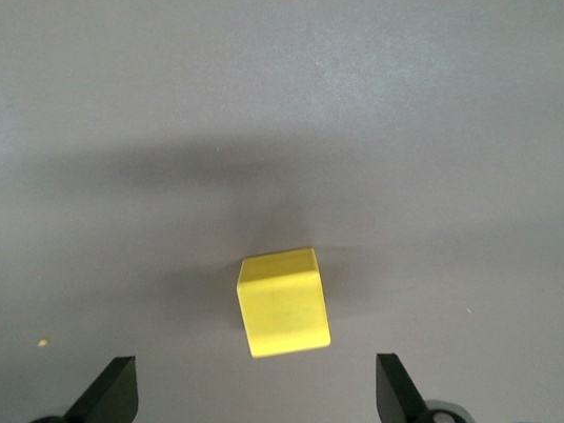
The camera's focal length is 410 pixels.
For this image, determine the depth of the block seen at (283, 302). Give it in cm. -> It's about 24.6 cm away.
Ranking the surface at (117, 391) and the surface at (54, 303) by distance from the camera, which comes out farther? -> The surface at (54, 303) is the more distant one.
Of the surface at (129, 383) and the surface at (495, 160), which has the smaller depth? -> Going with the surface at (129, 383).
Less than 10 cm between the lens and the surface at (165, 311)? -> no
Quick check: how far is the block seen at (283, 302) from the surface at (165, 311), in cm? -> 9.9 cm
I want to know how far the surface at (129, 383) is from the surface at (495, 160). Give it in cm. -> I'd say 25.2 cm.
